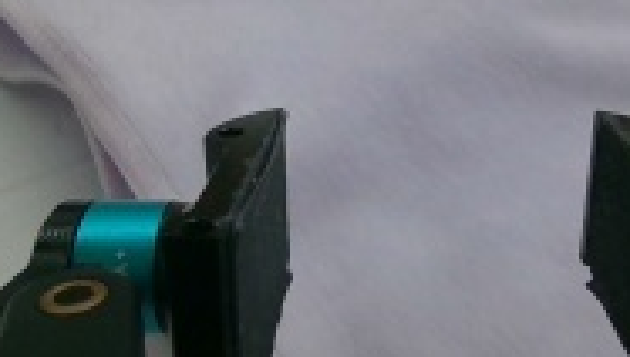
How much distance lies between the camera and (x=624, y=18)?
0.849 feet

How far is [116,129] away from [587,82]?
146 millimetres

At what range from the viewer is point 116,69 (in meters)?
0.188

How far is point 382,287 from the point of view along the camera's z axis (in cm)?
16.3

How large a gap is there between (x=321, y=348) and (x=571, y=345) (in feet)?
0.190

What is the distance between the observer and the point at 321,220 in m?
0.171

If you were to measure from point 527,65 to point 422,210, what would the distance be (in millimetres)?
75

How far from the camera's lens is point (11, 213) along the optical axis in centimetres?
16.2

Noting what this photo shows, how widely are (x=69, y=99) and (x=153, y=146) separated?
30mm

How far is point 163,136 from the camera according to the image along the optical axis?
177mm

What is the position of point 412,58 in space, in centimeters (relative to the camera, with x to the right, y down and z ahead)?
(2.9, -3.6, 21.5)

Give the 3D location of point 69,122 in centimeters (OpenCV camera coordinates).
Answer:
(-6.0, -1.4, 18.2)

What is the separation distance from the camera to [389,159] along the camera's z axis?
18.9 centimetres

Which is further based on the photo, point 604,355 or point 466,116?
point 466,116

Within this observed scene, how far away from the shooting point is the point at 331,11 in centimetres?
22.6

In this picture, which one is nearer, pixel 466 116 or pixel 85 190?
pixel 85 190

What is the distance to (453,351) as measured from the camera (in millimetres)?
153

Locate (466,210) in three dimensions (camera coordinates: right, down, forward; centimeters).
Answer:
(3.8, 0.8, 18.3)

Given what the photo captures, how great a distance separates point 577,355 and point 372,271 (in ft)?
0.159

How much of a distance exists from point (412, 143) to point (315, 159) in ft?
0.094
